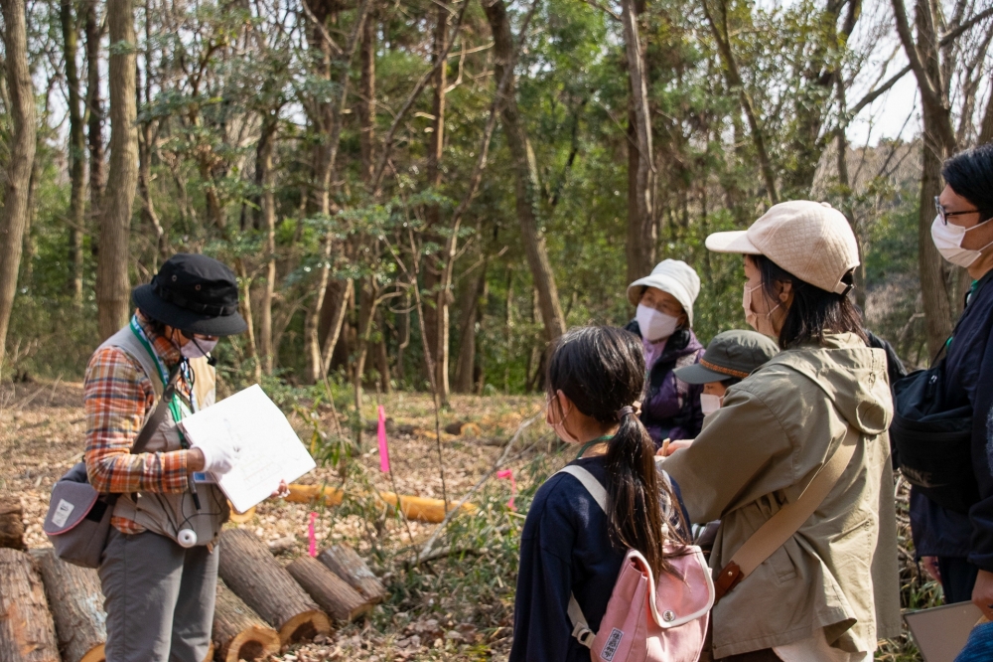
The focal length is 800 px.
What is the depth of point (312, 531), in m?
5.215
